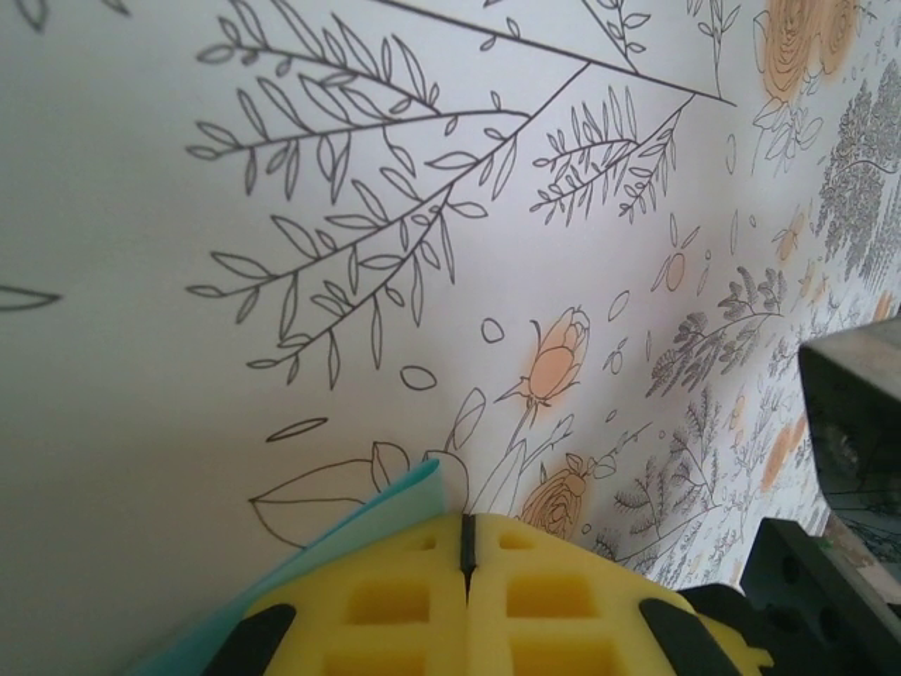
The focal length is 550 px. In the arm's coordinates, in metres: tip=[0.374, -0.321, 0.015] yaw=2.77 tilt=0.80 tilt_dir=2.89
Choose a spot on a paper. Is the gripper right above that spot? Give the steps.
Paper: pixel (352, 542)
Going straight down, the gripper lands at: (457, 534)
Gap right in the image ≈ -0.021 m
Gap up in the image ≈ 0.011 m
Image right, in the arm's axes = (cos(yaw), sin(yaw)) = (cos(2.77), sin(2.77)) = (-0.932, 0.363)
Image up, in the arm's axes = (-sin(yaw), cos(yaw)) = (-0.363, -0.932)
Move = gap right * image right + gap up * image up = -0.021 * (-0.932, 0.363) + 0.011 * (-0.363, -0.932) = (0.016, -0.018) m
New position = tip + move = (0.374, -0.321) + (0.016, -0.018) = (0.390, -0.339) m
Length of the move = sqrt(0.016^2 + (-0.018)^2) = 0.024 m
Lined up (within 0.02 m)? 0.024 >= 0.02, so no
